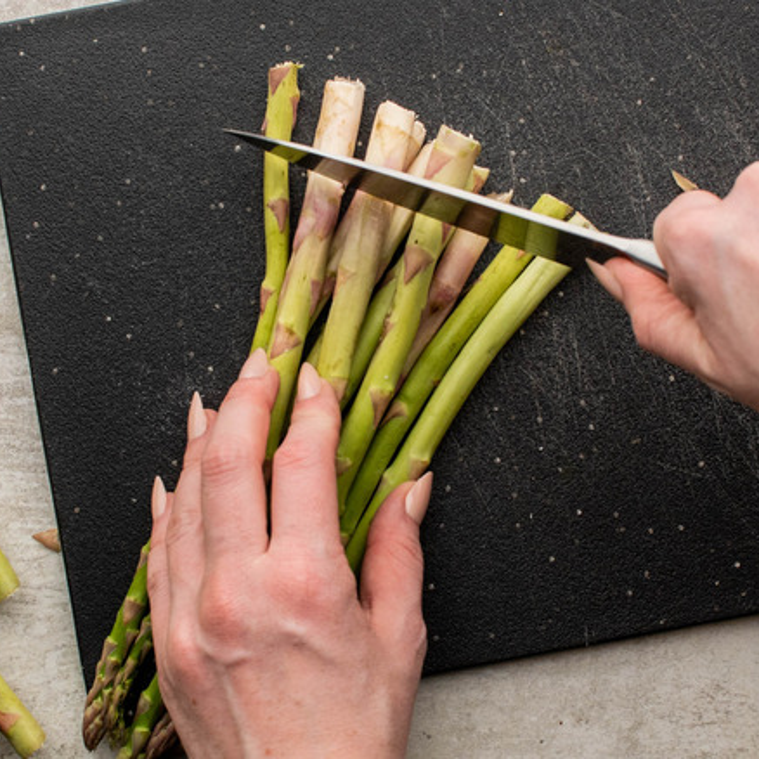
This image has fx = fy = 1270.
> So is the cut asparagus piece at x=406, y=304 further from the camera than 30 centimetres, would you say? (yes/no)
yes
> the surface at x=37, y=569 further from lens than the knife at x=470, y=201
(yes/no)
yes
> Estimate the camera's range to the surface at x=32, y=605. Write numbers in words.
forty-nine centimetres
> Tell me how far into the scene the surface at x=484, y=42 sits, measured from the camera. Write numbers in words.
forty-eight centimetres
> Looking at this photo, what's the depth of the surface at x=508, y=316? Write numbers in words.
forty-six centimetres
